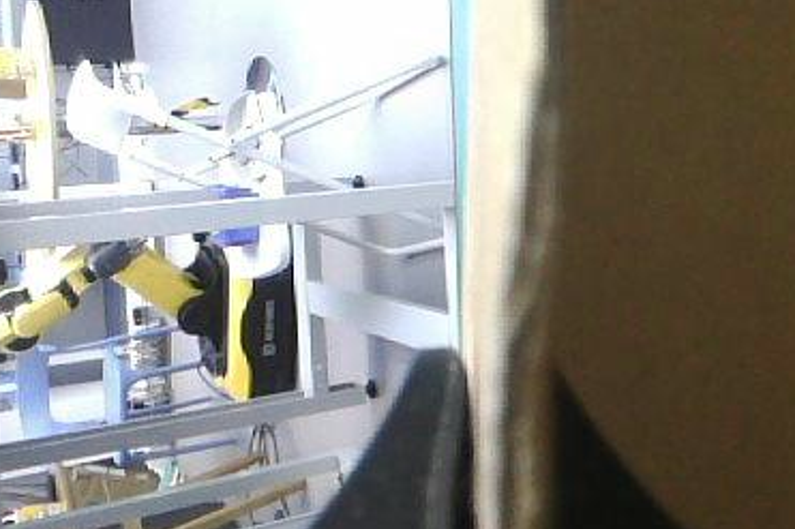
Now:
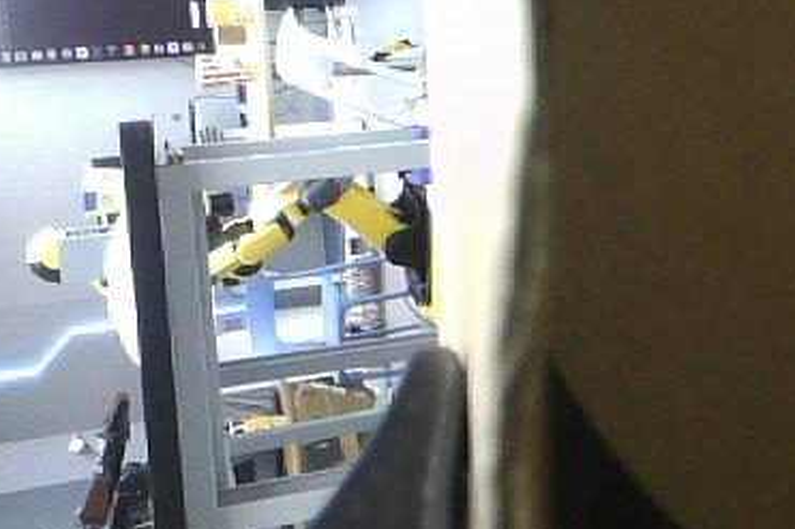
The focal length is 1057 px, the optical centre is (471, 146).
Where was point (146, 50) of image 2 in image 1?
out of view
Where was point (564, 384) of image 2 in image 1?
on the gripper
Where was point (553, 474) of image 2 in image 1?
on the gripper
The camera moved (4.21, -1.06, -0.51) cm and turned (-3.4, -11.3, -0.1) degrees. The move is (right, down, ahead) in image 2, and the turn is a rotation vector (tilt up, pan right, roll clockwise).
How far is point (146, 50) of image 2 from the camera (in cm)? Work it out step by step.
Same point in image 1: out of view, so can't triangulate
Depth ≈ 438.7 cm
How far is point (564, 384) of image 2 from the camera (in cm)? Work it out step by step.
Same point in image 1: it moves with the camera, so can't triangulate
Depth ≈ 10.2 cm
